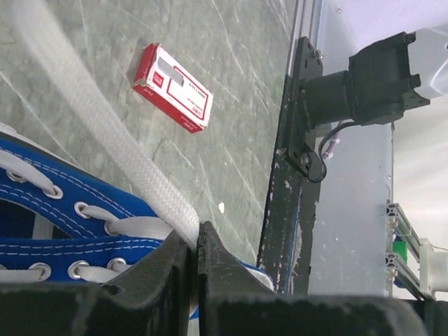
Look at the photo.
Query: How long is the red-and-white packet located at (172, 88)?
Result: ~73mm
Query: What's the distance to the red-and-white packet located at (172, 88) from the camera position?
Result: ~269mm
